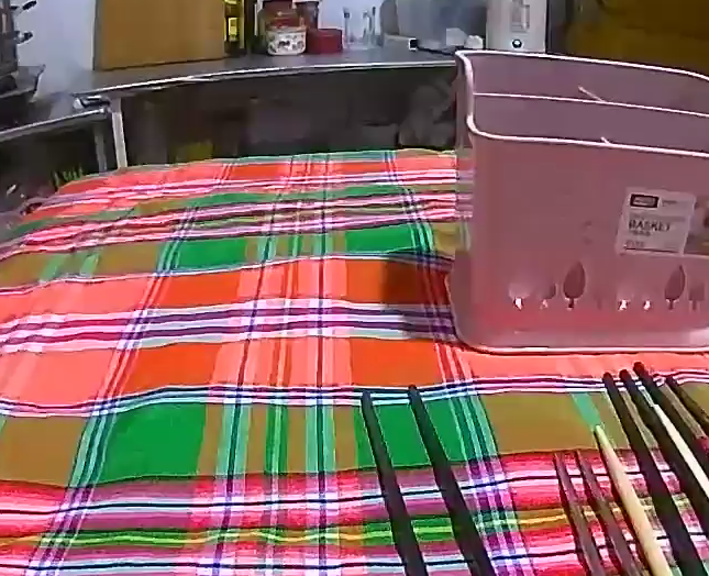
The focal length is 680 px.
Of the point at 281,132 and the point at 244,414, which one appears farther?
the point at 281,132

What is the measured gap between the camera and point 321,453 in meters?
0.27

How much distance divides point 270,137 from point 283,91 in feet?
0.41

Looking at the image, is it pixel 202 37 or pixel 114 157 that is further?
pixel 202 37

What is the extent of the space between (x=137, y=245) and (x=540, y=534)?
34.4cm

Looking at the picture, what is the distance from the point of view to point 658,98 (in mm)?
361

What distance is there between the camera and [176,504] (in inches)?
9.49

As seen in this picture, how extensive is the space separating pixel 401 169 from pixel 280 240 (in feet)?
0.77

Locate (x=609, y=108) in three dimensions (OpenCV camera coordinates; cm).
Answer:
(12.9, -9.7, 32.6)

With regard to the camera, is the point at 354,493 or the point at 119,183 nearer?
the point at 354,493

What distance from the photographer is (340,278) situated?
39.9cm

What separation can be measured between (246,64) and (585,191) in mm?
1290

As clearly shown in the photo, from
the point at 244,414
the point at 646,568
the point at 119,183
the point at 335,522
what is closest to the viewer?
the point at 646,568

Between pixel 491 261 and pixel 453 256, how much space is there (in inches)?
4.21

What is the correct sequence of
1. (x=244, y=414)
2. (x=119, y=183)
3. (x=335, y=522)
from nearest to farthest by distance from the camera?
(x=335, y=522) < (x=244, y=414) < (x=119, y=183)

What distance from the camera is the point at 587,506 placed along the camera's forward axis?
0.23m

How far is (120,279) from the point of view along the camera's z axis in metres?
0.41

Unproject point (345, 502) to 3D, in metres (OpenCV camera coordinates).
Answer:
(-0.004, 0.079, 0.241)

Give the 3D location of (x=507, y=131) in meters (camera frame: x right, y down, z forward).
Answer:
(0.075, -0.081, 0.331)

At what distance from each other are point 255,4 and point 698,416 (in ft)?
5.36

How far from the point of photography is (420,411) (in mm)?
288

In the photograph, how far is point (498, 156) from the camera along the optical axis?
0.970 feet

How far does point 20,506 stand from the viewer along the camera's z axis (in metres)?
0.24
